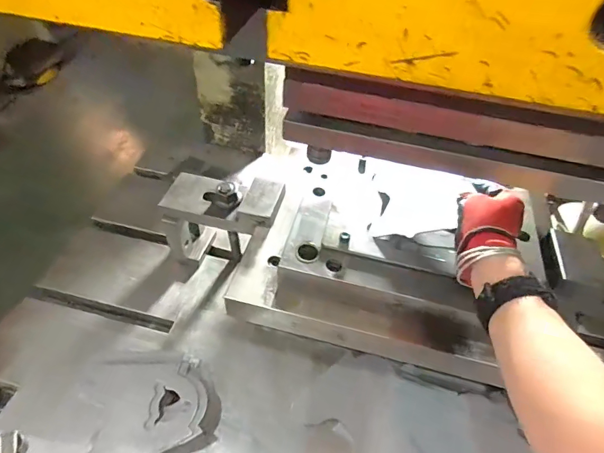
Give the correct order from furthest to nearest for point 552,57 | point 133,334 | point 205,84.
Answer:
point 205,84 > point 133,334 > point 552,57

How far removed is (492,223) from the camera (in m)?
0.392

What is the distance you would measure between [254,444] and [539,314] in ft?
1.278

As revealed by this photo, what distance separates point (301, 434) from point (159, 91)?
235.8 centimetres

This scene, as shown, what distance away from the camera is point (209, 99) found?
832mm

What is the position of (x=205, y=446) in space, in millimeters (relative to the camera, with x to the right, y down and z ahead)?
(-125, 284, 516)

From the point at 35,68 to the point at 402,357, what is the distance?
252.4 centimetres

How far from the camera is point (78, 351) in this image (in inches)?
22.10

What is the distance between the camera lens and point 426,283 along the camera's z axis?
0.470 m

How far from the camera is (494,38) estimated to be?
0.532 ft

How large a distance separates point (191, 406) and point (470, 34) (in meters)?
0.493

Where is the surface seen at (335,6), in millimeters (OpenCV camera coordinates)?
(14, -91, 166)

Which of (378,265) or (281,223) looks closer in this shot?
(378,265)

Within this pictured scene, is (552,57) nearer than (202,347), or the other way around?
(552,57)

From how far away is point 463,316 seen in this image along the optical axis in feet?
1.452

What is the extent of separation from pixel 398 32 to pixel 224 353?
532 mm

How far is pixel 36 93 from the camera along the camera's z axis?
7.377 feet

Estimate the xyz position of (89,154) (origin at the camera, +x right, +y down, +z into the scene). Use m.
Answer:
(-1.202, -0.404, 2.256)

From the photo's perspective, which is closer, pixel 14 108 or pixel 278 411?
pixel 278 411

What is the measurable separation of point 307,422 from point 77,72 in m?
2.393

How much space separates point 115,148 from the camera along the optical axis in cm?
212.5

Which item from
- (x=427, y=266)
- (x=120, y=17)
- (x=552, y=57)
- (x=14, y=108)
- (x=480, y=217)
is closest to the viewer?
(x=552, y=57)

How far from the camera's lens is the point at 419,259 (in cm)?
49.2
